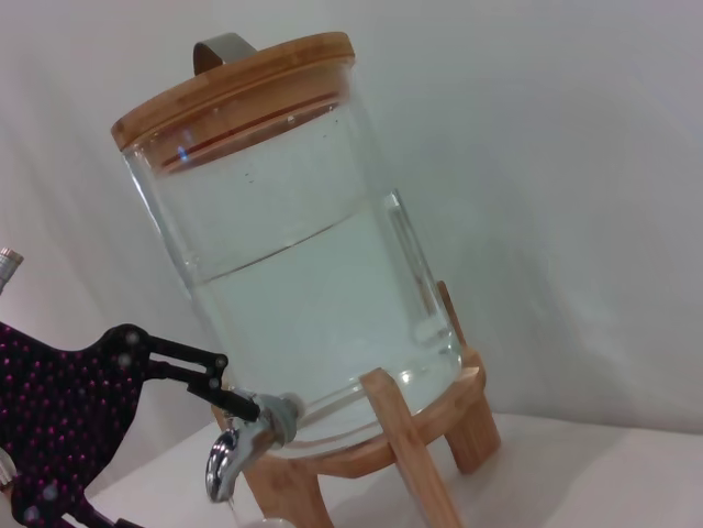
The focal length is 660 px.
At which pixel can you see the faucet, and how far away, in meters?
(233, 452), 0.388 meters

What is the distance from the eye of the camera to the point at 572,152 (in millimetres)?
460

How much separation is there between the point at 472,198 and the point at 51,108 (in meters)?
0.806

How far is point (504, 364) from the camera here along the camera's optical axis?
23.25 inches

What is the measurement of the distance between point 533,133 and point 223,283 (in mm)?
244

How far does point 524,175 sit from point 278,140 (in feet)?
0.678

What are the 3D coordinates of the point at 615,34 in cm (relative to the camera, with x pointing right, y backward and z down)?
(15.7, -41.1, -14.2)

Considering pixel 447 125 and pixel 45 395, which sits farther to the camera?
pixel 447 125

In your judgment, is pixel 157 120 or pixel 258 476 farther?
pixel 258 476

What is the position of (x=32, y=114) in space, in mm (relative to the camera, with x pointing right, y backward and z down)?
(-550, -1131, -257)

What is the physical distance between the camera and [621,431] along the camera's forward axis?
1.683 ft

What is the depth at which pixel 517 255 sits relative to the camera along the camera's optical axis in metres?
0.529

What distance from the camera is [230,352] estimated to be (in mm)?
412

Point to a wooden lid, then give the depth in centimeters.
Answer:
[236, 84], 35.9 centimeters

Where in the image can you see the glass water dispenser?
[302, 259]

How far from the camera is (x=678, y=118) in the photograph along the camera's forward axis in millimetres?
402

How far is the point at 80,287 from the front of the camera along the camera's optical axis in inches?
50.44

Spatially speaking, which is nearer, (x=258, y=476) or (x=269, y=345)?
(x=269, y=345)

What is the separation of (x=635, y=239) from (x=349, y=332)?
0.684 feet

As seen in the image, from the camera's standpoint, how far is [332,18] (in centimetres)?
57.4
